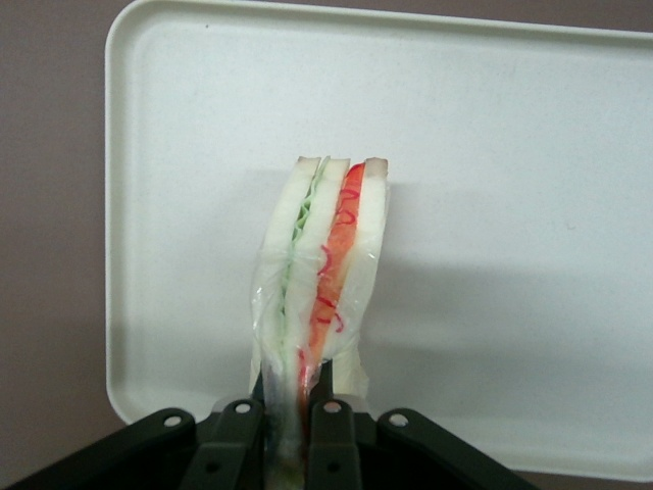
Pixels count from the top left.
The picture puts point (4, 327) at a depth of 26.3 cm.
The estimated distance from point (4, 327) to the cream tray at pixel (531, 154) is 35.5 cm.
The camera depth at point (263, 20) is 22.5 cm.
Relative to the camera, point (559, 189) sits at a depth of 23.6 cm.
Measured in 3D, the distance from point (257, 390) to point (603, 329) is 22.9 cm.
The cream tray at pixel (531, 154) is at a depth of 23.3 cm.
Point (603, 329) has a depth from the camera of 24.8 cm.
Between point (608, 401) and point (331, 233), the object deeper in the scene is point (608, 401).
